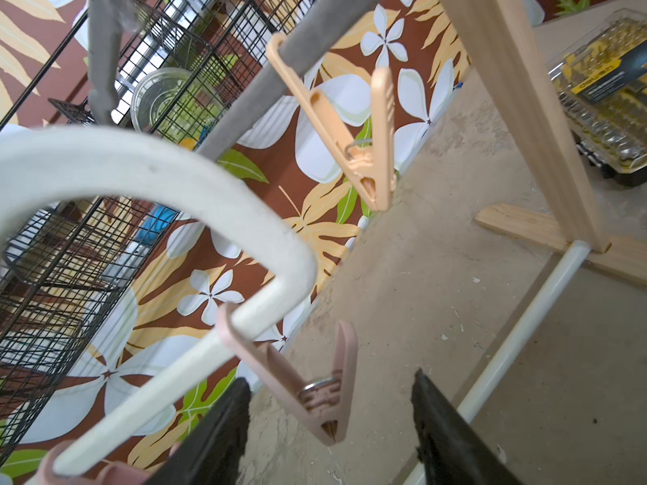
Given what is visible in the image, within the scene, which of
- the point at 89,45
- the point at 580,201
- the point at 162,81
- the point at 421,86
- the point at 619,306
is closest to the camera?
the point at 89,45

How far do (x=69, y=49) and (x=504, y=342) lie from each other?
0.535m

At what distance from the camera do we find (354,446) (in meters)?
0.315

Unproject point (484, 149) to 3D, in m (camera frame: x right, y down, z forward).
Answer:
(0.237, -0.129, 0.389)

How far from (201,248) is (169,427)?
313 mm

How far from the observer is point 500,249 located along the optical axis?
0.993 feet

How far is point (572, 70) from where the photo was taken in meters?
0.302

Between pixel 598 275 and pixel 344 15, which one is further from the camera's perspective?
pixel 598 275

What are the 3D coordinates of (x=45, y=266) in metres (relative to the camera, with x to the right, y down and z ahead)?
(-0.344, 0.027, 0.350)

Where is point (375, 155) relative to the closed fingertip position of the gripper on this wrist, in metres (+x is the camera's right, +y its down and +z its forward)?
(0.017, -0.081, 0.011)

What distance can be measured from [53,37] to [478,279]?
0.530 m

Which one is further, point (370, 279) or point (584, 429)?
point (370, 279)

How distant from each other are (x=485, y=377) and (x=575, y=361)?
0.225 ft

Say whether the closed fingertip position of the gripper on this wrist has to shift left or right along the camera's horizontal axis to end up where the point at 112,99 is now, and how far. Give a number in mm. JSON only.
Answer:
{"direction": "left", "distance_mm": 122}

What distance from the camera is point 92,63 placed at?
13.5 cm

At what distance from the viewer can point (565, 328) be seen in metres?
0.229

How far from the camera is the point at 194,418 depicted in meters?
0.509

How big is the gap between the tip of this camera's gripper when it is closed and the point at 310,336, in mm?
384

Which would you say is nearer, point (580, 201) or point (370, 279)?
point (580, 201)

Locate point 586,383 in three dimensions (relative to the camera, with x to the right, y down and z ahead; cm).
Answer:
(20.4, 10.3, 20.4)

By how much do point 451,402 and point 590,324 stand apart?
13.5cm

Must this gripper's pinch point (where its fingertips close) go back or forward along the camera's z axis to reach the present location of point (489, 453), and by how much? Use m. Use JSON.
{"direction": "back", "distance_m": 0.034}

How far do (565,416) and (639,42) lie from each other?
0.344 metres

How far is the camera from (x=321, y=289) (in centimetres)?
54.0

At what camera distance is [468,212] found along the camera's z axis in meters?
0.358

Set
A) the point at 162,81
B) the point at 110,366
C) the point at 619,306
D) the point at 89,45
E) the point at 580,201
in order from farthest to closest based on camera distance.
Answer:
the point at 110,366
the point at 162,81
the point at 619,306
the point at 580,201
the point at 89,45

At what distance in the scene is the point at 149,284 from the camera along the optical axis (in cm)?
41.5
